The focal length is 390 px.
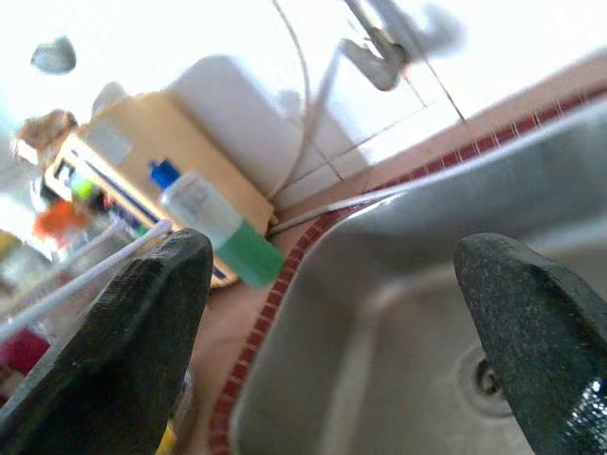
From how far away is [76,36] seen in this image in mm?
566

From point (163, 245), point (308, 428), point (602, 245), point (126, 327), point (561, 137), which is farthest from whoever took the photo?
point (308, 428)

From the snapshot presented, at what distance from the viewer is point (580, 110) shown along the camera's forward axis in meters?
0.312

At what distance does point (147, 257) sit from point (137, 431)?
31 mm

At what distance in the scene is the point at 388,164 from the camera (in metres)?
0.498

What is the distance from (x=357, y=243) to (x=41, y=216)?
1.312 ft

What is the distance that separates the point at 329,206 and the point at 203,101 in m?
0.247

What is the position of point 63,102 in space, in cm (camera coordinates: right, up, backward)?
(-43.0, 21.5, -67.1)

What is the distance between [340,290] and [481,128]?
261 mm

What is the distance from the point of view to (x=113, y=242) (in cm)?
51.6

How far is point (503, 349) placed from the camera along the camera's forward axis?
7.9 cm

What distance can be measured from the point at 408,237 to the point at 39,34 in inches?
24.72

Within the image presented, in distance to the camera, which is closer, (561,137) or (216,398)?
(561,137)

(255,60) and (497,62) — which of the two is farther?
(255,60)

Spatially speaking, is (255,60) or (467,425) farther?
(255,60)

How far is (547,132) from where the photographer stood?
33.1 centimetres

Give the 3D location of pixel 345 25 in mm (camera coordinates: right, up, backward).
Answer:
(45, 220, -419)

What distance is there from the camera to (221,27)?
1.562 feet

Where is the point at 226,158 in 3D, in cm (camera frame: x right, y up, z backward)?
(-11.9, 9.8, -57.5)

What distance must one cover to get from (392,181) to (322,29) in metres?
0.192

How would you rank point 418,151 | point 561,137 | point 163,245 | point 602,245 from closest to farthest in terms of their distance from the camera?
point 163,245 < point 561,137 < point 602,245 < point 418,151

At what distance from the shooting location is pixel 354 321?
51.4 cm

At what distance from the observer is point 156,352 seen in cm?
6.7
